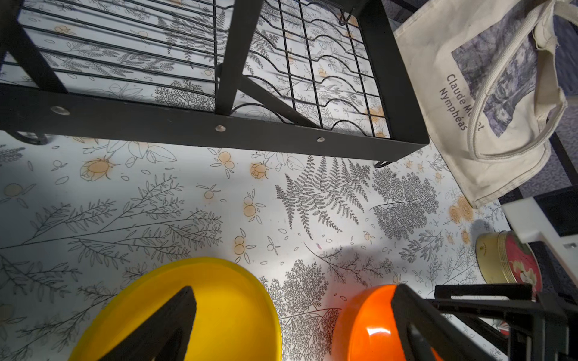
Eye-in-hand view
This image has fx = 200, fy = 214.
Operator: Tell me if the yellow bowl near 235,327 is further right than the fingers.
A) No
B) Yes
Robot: A
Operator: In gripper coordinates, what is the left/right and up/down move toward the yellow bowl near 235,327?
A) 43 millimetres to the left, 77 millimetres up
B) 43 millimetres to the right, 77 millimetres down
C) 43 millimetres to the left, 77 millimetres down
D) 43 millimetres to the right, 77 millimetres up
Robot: C
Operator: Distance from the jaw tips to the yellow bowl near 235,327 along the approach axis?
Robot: 28 millimetres
